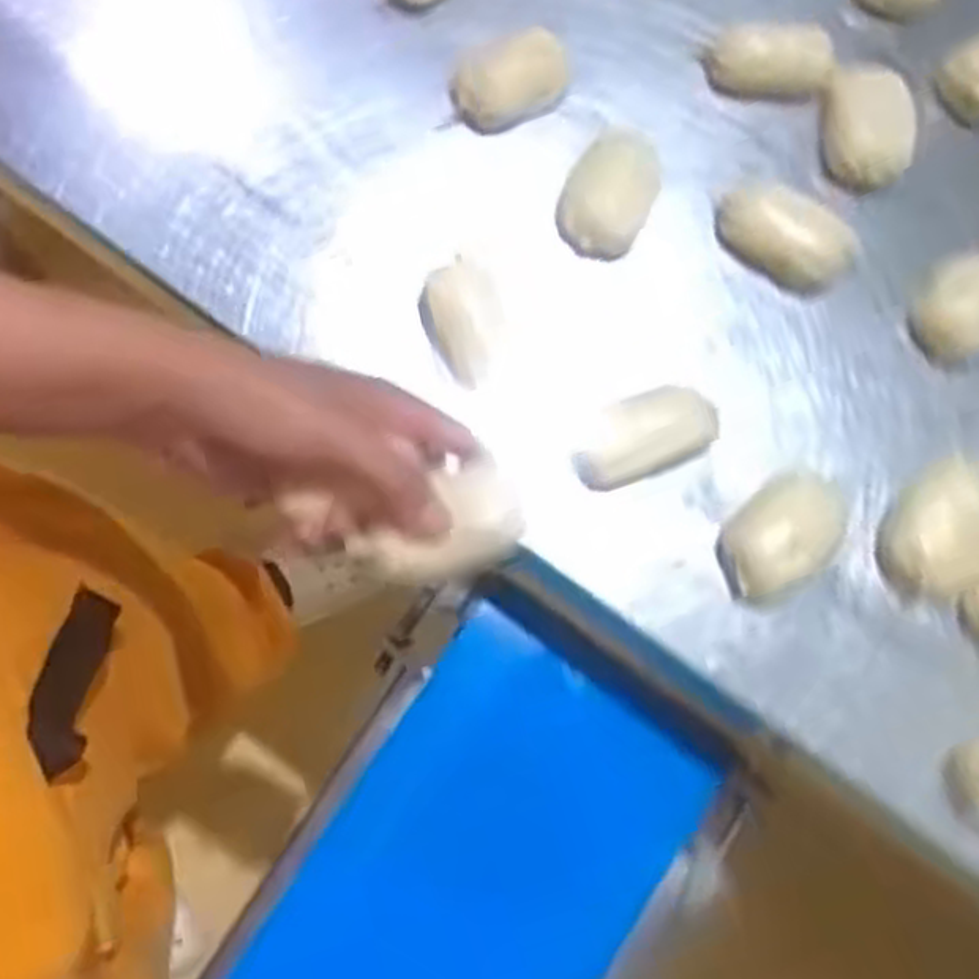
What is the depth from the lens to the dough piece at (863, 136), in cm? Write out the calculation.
Edges: (866, 63), (866, 193)
Actual size parallel to the image plane ≈ 6.6 cm
Size in the image = 193 - 63 = 130 px
Focal length ≈ 1150 px
Distance from the camera = focal length × actual size / size in the image = 1150 × 6.6 / 130 = 58.4 cm
